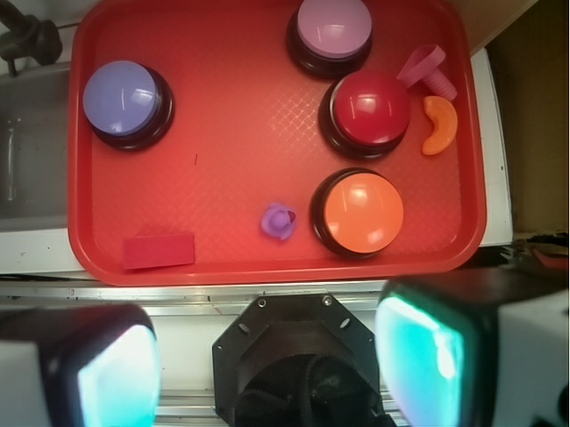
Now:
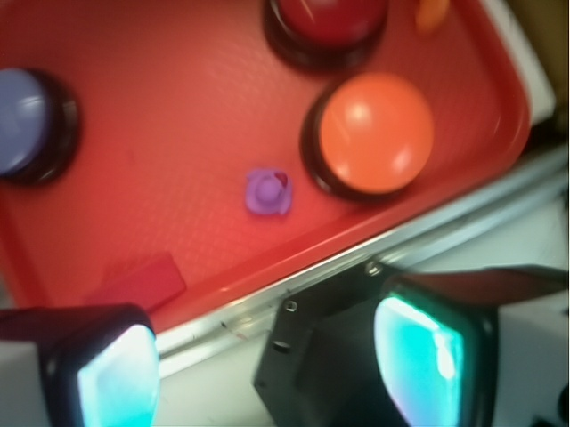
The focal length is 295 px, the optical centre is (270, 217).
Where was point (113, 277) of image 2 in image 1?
[146, 234]
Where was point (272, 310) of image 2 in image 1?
[246, 302]
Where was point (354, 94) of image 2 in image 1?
[361, 180]
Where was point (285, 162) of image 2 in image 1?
[298, 206]
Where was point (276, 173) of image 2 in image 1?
[289, 211]
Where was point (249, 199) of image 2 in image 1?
[264, 221]
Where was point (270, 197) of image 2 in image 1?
[278, 225]
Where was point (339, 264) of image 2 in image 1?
[306, 289]
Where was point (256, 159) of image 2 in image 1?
[279, 196]
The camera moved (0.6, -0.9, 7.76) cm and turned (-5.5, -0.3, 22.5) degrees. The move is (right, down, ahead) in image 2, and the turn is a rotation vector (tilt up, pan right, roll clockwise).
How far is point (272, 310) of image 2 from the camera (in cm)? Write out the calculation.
Same point in image 1: (246, 302)
Lens distortion: small
Corrected for the turn = (246, 302) rotated by (5.5, 0.3, -22.5) degrees = (276, 275)
Parallax in y = 275 − 310 = -35 px
Pixels from centre = 275 − 217 = 58 px
Depth = (focal length × move down − pixels from centre × move ahead) ÷ parallax = (295 × (-0.9) − 58 × 7.76) ÷ (-35) = (-265.5 − 450.08) ÷ (-35) = -715.58 ÷ (-35) = 20.4 cm
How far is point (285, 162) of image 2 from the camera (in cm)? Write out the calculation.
Same point in image 1: (298, 206)
Lens distortion: small
Corrected for the turn = (298, 206) rotated by (5.5, 0.3, -22.5) degrees = (288, 168)
Parallax in y = 168 − 162 = 6 px, too small to triangulate
Depth by eye ≈ 21.2 cm
